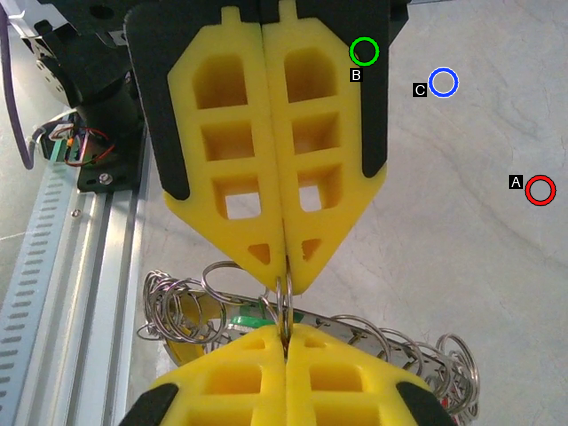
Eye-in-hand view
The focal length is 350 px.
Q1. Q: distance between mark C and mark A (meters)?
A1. 0.192

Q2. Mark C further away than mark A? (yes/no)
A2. Yes.

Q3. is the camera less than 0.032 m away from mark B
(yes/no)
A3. No.

